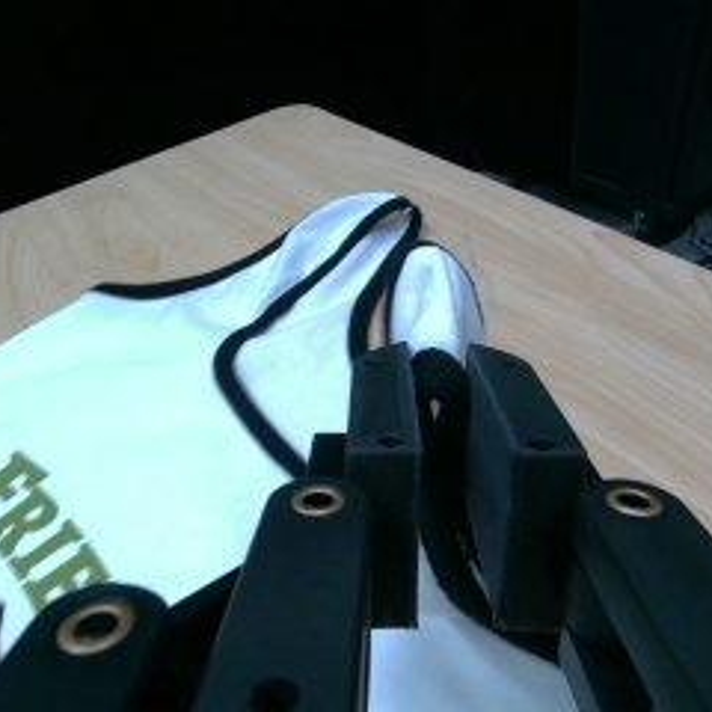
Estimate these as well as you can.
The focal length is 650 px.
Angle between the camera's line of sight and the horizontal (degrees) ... 41 deg
